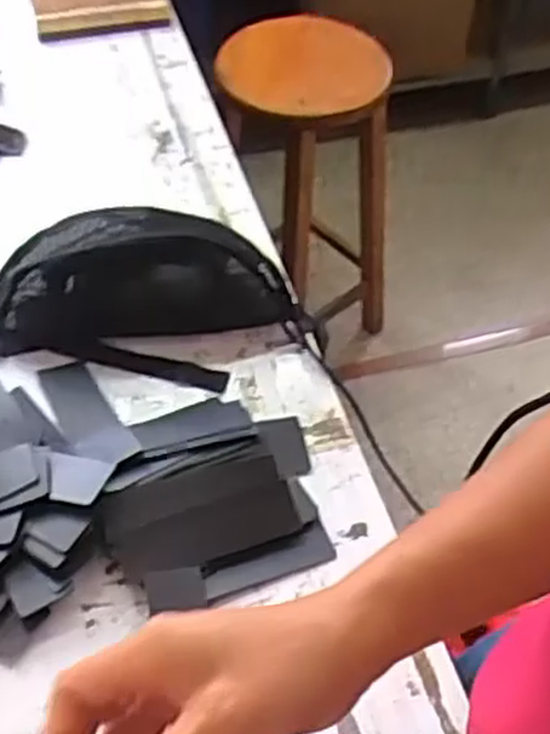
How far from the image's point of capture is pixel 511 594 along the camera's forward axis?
1.274 ft

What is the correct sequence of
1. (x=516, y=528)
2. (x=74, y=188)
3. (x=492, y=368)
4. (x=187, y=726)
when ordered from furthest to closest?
(x=492, y=368)
(x=74, y=188)
(x=516, y=528)
(x=187, y=726)

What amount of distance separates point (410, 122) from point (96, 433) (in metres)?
1.777

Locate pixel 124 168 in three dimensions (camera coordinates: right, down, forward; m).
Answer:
(-0.180, -0.236, 1.074)

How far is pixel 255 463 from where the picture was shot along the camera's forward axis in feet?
2.475

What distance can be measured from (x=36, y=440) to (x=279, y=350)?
251 millimetres

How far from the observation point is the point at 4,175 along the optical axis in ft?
3.494

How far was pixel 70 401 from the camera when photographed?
2.617ft

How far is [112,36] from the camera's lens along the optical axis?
1217 mm

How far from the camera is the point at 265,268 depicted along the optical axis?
871 mm

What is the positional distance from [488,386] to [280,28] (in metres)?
0.802

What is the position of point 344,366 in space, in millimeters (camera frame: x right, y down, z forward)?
(149, -1, 1870)

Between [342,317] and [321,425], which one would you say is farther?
[342,317]

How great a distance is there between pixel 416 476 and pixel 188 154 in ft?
2.859

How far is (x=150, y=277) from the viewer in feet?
2.806

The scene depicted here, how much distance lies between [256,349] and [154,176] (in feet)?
1.011

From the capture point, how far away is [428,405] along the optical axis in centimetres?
177.1

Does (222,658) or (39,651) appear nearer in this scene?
(222,658)

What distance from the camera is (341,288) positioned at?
1.954 m

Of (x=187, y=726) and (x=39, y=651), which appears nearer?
(x=187, y=726)

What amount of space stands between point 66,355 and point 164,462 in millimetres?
185

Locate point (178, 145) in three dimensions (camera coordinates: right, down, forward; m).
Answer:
(-0.116, -0.265, 1.082)

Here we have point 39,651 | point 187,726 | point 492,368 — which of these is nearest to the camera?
point 187,726
